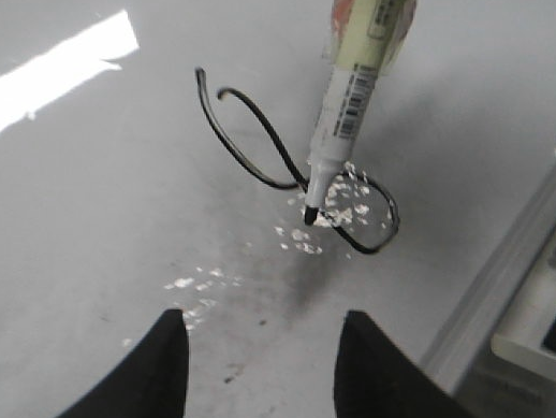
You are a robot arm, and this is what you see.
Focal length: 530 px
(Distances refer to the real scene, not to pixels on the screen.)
Q1. Please give distance of the spot at 451,348 from the spot at 458,231. Answer in a sentence.
A1. Between the spot at 451,348 and the spot at 458,231, the distance is 62 mm.

Q2. camera to the spot at 159,82 distance pls
Answer in a sentence.
A2. The range from the camera to the spot at 159,82 is 224 mm.

Q3. distance camera the spot at 451,348
Answer in a sentence.
A3. The spot at 451,348 is at a depth of 248 mm.

Q4. Camera-to-spot at 325,182 range? Answer in a sentence.
A4. The z-distance from the camera to the spot at 325,182 is 188 mm.

Q5. What's the depth to the spot at 458,231? Answer in a sentence.
A5. Along the camera's viewing axis, the spot at 458,231 is 278 mm out.

Q6. Report the depth value at the spot at 276,90. Answer in a sentence.
A6. Along the camera's viewing axis, the spot at 276,90 is 249 mm out.

Q7. How far is the spot at 205,27 from where the picture was taken? Answer in a sentence.
A7. As far as I can tell, the spot at 205,27 is 244 mm from the camera.

